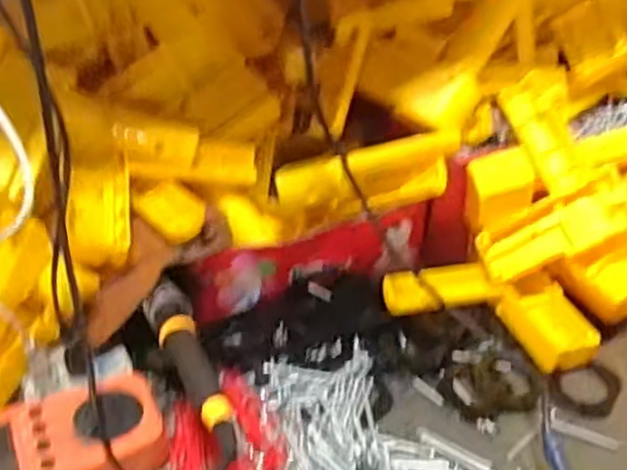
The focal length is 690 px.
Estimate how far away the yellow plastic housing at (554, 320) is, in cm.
54.8
